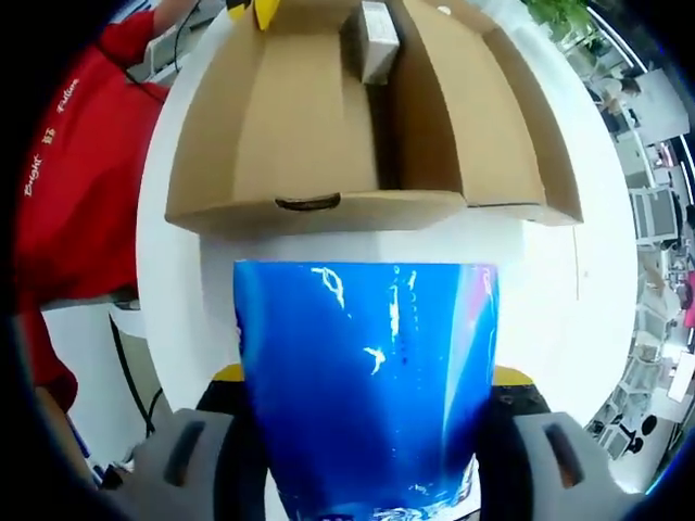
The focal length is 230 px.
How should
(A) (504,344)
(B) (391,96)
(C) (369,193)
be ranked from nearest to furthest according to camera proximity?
1. (C) (369,193)
2. (B) (391,96)
3. (A) (504,344)

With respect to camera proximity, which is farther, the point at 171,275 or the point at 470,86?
the point at 171,275

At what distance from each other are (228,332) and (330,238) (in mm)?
123

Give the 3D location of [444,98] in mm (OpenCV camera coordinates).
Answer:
(47, -99, 103)

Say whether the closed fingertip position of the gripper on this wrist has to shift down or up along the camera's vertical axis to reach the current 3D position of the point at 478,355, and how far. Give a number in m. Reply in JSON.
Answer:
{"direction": "up", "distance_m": 0.024}

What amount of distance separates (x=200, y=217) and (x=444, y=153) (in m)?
0.137

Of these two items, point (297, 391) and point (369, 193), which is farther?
point (369, 193)

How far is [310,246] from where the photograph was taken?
0.182m

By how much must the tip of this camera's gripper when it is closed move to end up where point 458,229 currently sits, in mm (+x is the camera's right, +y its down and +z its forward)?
(78, -89, 78)

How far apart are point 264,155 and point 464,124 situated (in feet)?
0.532

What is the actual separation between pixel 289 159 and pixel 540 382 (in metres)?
0.422

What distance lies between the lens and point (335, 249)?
0.185 m

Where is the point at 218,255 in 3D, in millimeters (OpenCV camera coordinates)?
(-127, -8, 168)

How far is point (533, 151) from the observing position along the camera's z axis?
171mm

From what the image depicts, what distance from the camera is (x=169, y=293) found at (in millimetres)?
157

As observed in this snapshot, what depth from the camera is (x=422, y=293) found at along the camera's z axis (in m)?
0.067

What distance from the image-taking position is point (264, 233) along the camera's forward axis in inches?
6.36

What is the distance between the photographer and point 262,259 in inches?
6.90

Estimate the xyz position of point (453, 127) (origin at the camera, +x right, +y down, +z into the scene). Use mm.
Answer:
(48, -76, 103)

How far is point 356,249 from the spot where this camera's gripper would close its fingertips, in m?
0.093

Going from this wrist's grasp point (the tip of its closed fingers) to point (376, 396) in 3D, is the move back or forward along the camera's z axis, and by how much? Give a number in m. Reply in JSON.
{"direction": "back", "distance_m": 0.070}

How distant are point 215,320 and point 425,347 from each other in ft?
0.601

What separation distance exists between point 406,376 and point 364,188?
6.29 inches

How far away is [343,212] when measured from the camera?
11.2cm

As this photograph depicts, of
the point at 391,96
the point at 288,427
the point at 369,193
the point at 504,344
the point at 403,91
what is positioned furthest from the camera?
the point at 504,344

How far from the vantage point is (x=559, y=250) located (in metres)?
0.236
